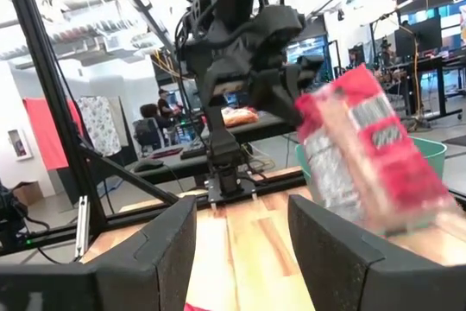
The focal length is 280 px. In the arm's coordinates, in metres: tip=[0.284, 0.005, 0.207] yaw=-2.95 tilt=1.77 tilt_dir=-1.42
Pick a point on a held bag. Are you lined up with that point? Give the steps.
Held bag: at (366, 148)
Going straight down, the gripper lands: below the image
Error right in the image ~ 0.135 m
Error up in the image ~ 0.176 m
Image right, in the arm's axes = (cos(yaw), sin(yaw)) = (cos(-2.95), sin(-2.95)) = (-0.982, -0.190)
Image up, in the arm's axes = (-sin(yaw), cos(yaw)) = (0.190, -0.982)
Move = error right * image right + error up * image up = 0.135 * (-0.982, -0.190) + 0.176 * (0.190, -0.982) = (-0.099, -0.198) m
Goal = tip + move = (0.284, 0.005) + (-0.099, -0.198) = (0.185, -0.193) m
Length of the move = sqrt((-0.099)**2 + (-0.198)**2) = 0.221 m
Lined up (within 0.02 m)? 0.221 >= 0.02, so no
